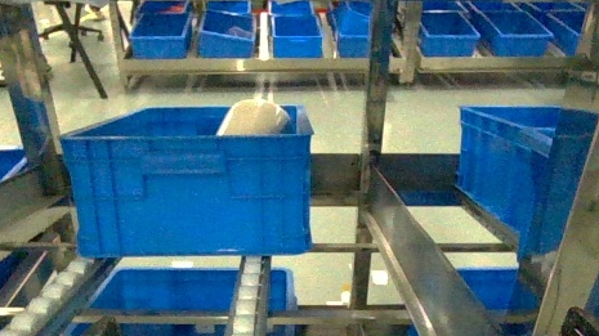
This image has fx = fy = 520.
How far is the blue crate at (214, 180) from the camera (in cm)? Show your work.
Real span: about 30.3 cm
Opposite edges: (72, 183), (310, 179)
Apparent span = sqrt((310 - 72)^2 + (183 - 179)^2) = 238 px
Depth = focal length * real span / apparent span = 520 * 30.3 / 238 = 66.2 cm
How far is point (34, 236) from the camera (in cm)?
102.7
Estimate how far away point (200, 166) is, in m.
0.645
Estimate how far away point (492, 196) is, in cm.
91.2
